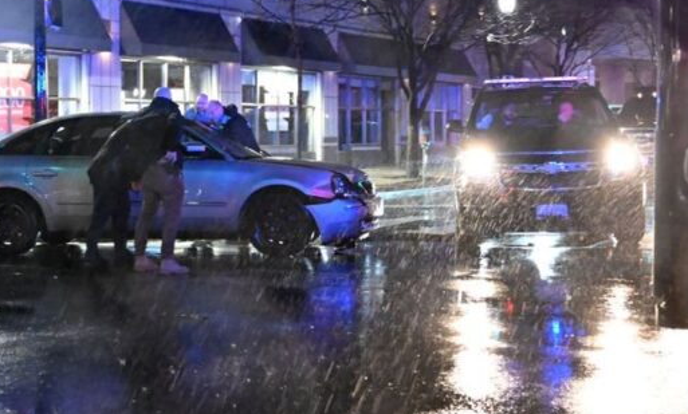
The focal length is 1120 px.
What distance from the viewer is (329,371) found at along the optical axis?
6.57 meters

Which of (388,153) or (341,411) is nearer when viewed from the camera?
(341,411)

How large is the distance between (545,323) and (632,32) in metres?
34.3

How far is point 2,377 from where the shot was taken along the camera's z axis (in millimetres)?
6474

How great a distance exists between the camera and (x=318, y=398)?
5949 mm

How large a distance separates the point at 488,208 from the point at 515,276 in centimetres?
172

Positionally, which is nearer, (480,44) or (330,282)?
(330,282)

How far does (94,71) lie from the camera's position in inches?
976

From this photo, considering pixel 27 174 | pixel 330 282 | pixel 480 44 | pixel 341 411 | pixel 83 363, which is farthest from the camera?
pixel 480 44

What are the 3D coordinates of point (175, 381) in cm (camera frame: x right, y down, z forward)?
(-96, 99, 636)

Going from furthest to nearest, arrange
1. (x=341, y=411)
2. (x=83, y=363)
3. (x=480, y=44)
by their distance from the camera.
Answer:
1. (x=480, y=44)
2. (x=83, y=363)
3. (x=341, y=411)

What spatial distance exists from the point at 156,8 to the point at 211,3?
205 cm

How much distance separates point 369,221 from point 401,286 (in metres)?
2.56

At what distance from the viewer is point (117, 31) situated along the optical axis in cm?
2510

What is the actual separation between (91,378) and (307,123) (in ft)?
85.1

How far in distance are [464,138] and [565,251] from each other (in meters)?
1.73

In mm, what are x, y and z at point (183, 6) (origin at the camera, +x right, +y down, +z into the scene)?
(-3863, -4836, 27009)

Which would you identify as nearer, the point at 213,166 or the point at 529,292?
the point at 529,292

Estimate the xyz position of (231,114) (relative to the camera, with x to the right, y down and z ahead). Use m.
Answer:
(-1.41, -1.16, 14.09)

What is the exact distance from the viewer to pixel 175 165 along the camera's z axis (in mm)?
10642

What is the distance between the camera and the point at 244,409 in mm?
5737

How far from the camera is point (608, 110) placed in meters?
13.0

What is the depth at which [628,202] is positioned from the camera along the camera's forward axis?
39.4 feet
